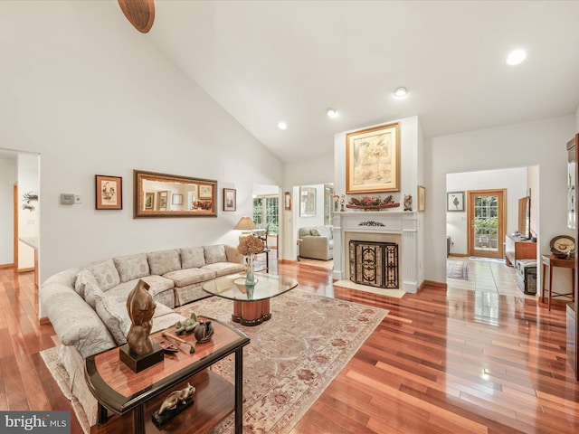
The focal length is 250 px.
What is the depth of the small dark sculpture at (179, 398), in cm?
145.8
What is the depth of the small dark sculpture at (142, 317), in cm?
129.6
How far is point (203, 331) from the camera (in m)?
1.585
